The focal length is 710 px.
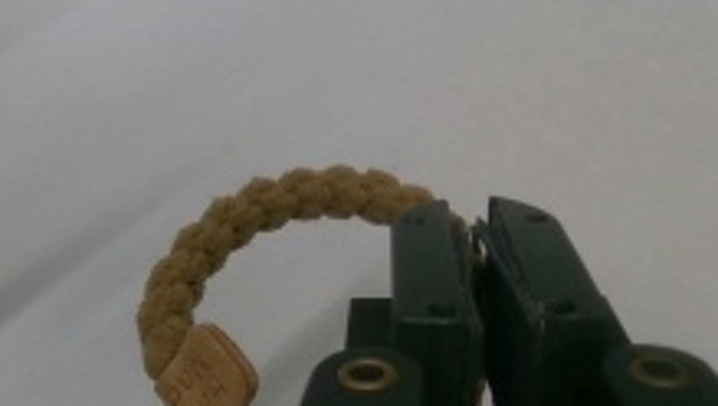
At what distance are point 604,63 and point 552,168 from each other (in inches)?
1.62

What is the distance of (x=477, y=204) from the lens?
186 millimetres

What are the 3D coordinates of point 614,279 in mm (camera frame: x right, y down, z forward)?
(64, 19, 175)

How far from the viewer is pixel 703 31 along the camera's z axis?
21.4cm

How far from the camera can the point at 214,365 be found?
0.092 metres

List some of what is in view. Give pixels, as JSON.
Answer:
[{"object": "tan braided rope bracelet", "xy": [263, 207]}]

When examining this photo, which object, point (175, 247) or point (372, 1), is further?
point (372, 1)

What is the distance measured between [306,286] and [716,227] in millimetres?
108

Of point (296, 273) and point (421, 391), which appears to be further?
point (296, 273)

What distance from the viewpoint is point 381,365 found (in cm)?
7.3

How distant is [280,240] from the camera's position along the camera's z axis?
0.181m

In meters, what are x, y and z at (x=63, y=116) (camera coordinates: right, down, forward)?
(-0.080, -0.024, 0.198)

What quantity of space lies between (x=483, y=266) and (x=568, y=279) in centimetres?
1.5

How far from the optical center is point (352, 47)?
8.26 inches

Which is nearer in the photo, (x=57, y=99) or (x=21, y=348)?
(x=21, y=348)

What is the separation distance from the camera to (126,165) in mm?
191

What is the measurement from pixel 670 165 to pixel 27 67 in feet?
0.595

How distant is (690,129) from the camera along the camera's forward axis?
0.197 meters
